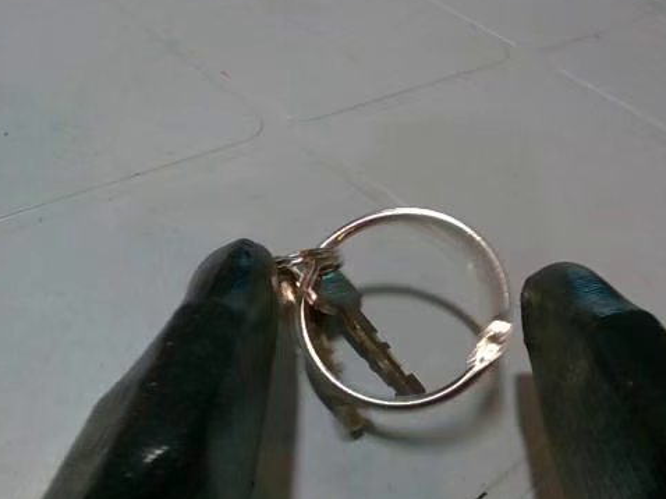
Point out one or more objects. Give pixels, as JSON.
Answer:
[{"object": "key ring", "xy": [399, 304]}]

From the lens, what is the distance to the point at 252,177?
0.495 feet

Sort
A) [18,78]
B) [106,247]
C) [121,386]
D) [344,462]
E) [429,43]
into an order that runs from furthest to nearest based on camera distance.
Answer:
[429,43]
[18,78]
[106,247]
[344,462]
[121,386]

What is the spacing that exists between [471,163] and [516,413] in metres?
0.083

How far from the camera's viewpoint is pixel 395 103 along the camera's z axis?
0.607ft

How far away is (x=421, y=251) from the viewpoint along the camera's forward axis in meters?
0.139

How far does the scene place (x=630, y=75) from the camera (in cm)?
22.0

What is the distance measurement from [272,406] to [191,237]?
47 millimetres

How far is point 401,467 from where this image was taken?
0.101 meters

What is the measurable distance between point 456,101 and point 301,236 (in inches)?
3.47

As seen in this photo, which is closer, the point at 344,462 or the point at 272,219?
the point at 344,462

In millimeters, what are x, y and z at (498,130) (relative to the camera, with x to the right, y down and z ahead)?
(55, -39, 183)

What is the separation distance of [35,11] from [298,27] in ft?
0.291

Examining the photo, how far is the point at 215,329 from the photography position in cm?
7.3

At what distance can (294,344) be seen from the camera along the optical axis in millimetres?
121

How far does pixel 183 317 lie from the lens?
0.075 meters

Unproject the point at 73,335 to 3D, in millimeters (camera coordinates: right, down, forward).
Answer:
(-51, 17, 112)

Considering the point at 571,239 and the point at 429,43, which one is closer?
the point at 571,239
